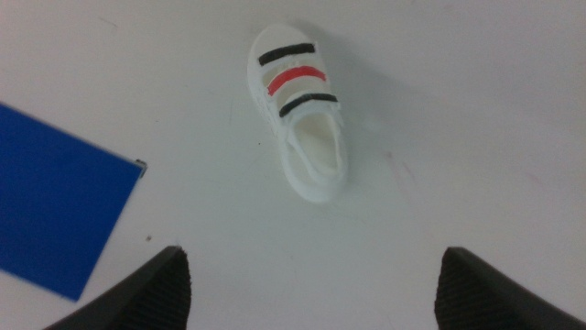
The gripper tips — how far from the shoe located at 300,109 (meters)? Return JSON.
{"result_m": 0.177}

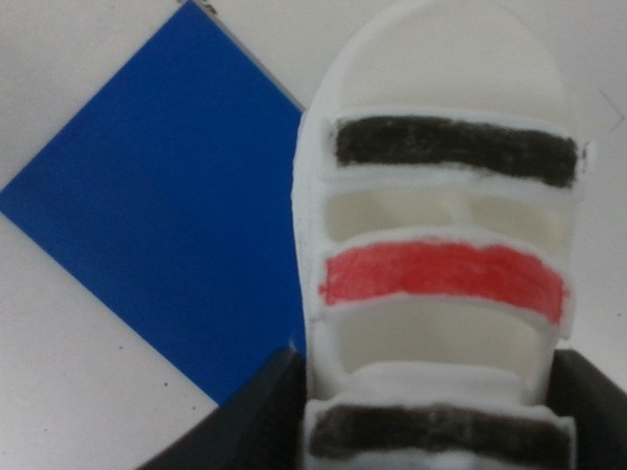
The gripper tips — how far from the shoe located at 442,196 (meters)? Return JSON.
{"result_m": 0.049}

